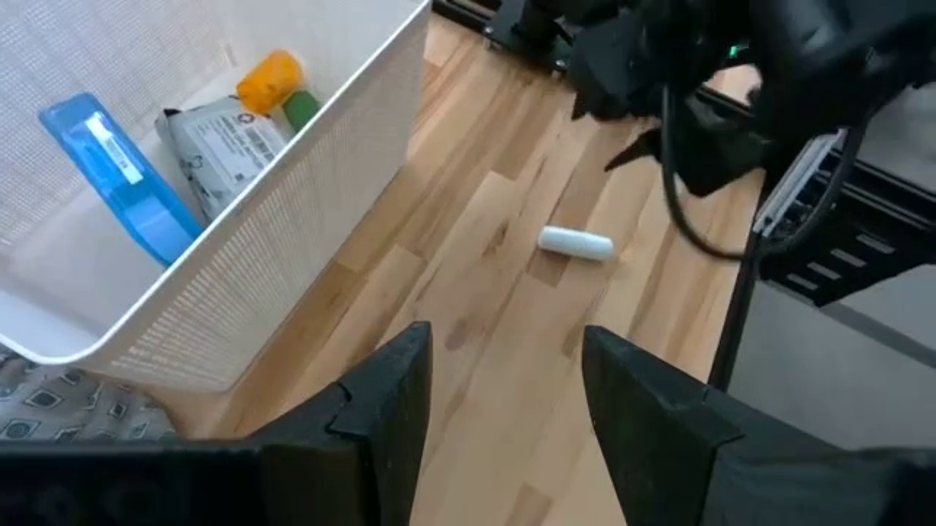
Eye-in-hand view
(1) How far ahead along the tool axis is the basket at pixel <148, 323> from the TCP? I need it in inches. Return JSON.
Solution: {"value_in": 5.2}
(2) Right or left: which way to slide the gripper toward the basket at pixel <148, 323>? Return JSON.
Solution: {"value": "left"}
